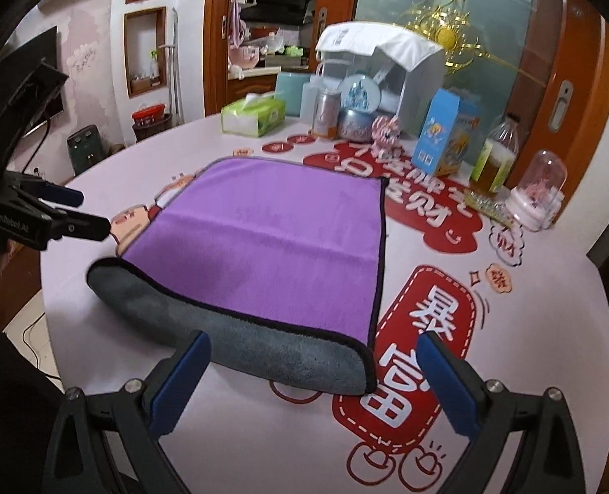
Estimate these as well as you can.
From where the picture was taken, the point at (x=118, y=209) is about 31.1 centimetres away.
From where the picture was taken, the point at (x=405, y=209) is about 35.8 centimetres away.
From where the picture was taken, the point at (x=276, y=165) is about 40.1 centimetres away.
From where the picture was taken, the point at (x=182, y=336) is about 18.3 centimetres away.
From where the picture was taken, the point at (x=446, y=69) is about 47.8 centimetres away.
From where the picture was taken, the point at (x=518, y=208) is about 38.8 centimetres away.
